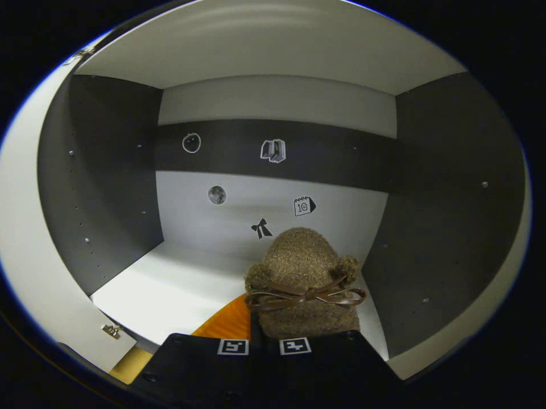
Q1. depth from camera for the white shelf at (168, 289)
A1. 25.2 cm or so.

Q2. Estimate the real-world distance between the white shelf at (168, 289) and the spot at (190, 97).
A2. 43.3 cm

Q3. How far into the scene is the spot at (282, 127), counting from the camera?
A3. Approximately 29.6 cm.

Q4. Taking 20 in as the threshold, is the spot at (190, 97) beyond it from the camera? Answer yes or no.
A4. no

